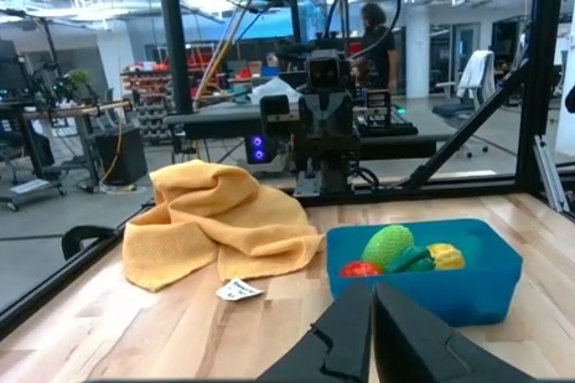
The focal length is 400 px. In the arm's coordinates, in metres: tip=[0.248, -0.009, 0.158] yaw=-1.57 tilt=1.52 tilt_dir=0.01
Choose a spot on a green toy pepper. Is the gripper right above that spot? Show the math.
Green toy pepper: at (413, 259)
Going straight down, the gripper lands: below the picture
Gap right in the picture ≈ 0.065 m
Gap up in the picture ≈ 0.295 m
Picture right, in the arm's axes = (cos(yaw), sin(yaw)) = (cos(-1.57), sin(-1.57)) = (0.001, -1.000)
Picture up, in the arm's axes = (-sin(yaw), cos(yaw)) = (1.000, 0.001)
Move = gap right × picture right + gap up × picture up = 0.065 × (0.001, -1.000) + 0.295 × (1.000, 0.001) = (0.295, -0.065) m
Goal = tip + move = (0.248, -0.009) + (0.295, -0.065) = (0.543, -0.074) m
Length of the move = √(0.295² + (-0.065)²) = 0.302 m
Lined up (within 0.02 m)? 0.302 ≥ 0.02, so no
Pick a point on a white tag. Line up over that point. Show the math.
White tag: at (237, 290)
Going straight down, the gripper lands: below the picture
Gap right in the picture ≈ -0.147 m
Gap up in the picture ≈ 0.339 m
Picture right, in the arm's axes = (cos(yaw), sin(yaw)) = (cos(-1.57), sin(-1.57)) = (0.001, -1.000)
Picture up, in the arm's axes = (-sin(yaw), cos(yaw)) = (1.000, 0.001)
Move = gap right × picture right + gap up × picture up = -0.147 × (0.001, -1.000) + 0.339 × (1.000, 0.001) = (0.339, 0.147) m
Goal = tip + move = (0.248, -0.009) + (0.339, 0.147) = (0.587, 0.138) m
Length of the move = √(0.339² + 0.147²) = 0.369 m
Lined up before the move (within 0.02 m)? 0.369 ≥ 0.02, so no
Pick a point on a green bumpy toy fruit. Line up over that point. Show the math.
Green bumpy toy fruit: at (392, 239)
Going straight down, the gripper lands: below the picture
Gap right in the picture ≈ 0.046 m
Gap up in the picture ≈ 0.327 m
Picture right, in the arm's axes = (cos(yaw), sin(yaw)) = (cos(-1.57), sin(-1.57)) = (0.001, -1.000)
Picture up, in the arm's axes = (-sin(yaw), cos(yaw)) = (1.000, 0.001)
Move = gap right × picture right + gap up × picture up = 0.046 × (0.001, -1.000) + 0.327 × (1.000, 0.001) = (0.327, -0.046) m
Goal = tip + move = (0.248, -0.009) + (0.327, -0.046) = (0.575, -0.055) m
Length of the move = √(0.327² + (-0.046)²) = 0.330 m
Lined up before the move (within 0.02 m)? 0.330 ≥ 0.02, so no
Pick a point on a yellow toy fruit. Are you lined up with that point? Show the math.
Yellow toy fruit: at (449, 259)
Going straight down, the gripper lands: below the picture
Gap right in the picture ≈ 0.110 m
Gap up in the picture ≈ 0.319 m
Picture right, in the arm's axes = (cos(yaw), sin(yaw)) = (cos(-1.57), sin(-1.57)) = (0.001, -1.000)
Picture up, in the arm's axes = (-sin(yaw), cos(yaw)) = (1.000, 0.001)
Move = gap right × picture right + gap up × picture up = 0.110 × (0.001, -1.000) + 0.319 × (1.000, 0.001) = (0.319, -0.110) m
Goal = tip + move = (0.248, -0.009) + (0.319, -0.110) = (0.567, -0.119) m
Length of the move = √(0.319² + (-0.110)²) = 0.337 m
Lined up (within 0.02 m)? 0.337 ≥ 0.02, so no
